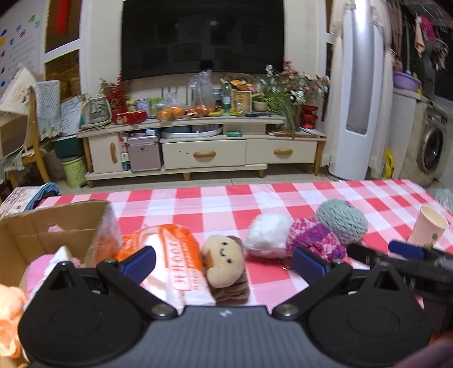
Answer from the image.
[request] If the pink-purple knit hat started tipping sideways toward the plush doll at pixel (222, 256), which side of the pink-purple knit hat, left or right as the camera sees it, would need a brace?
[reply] Left
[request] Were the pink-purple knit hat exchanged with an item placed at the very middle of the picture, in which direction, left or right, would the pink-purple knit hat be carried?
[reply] Left
